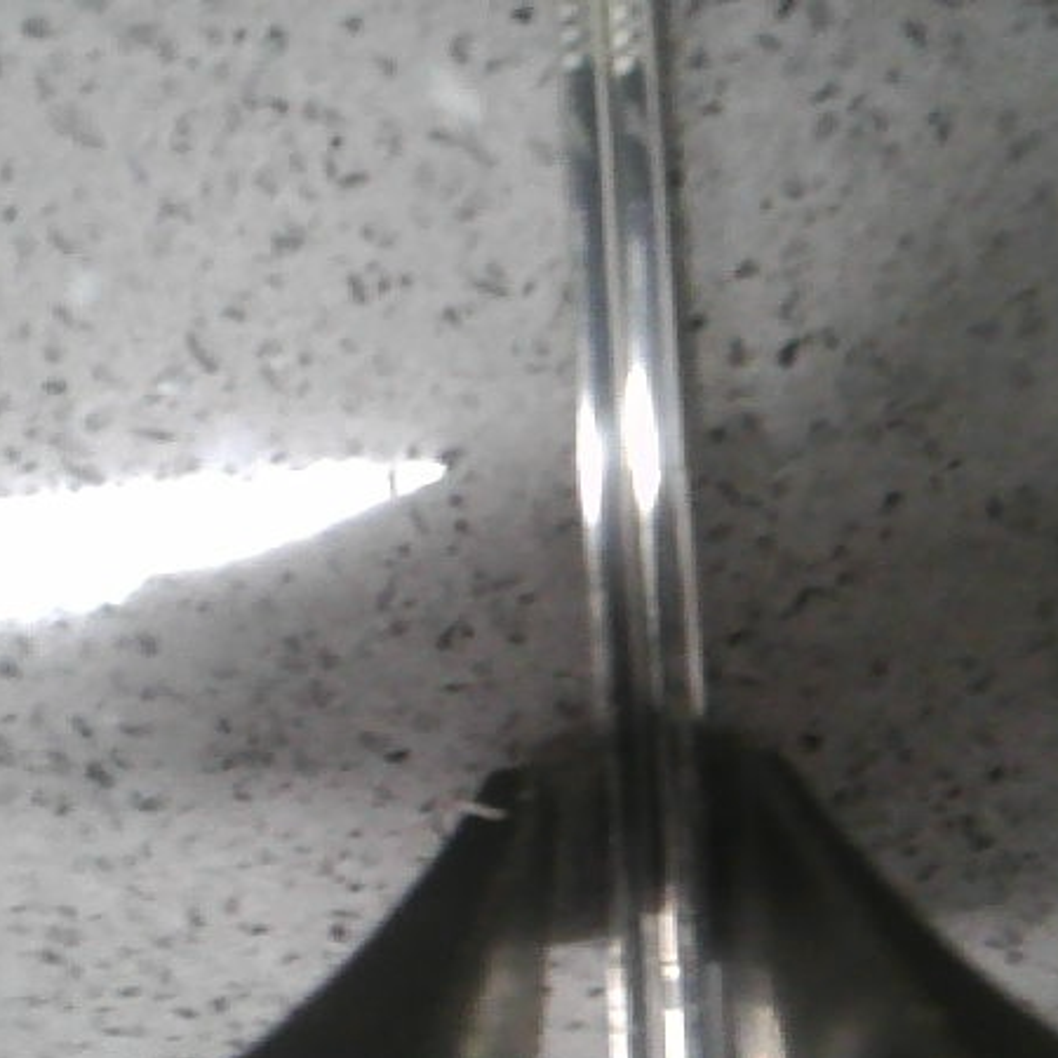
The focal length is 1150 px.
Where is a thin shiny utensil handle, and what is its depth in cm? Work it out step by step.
Position in the image: (631, 422)
Edge pixels: (590, 567), (691, 561)
Size in the image = √((691 - 590)² + (567 - 561)²) = 101 px
True size ≈ 1.0 cm
Distance from the camera = focal length × true size / size in the image = 1150 × 1.0 / 101 = 11.4 cm
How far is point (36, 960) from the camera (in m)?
0.127
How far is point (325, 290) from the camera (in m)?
0.109
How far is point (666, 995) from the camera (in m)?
0.129
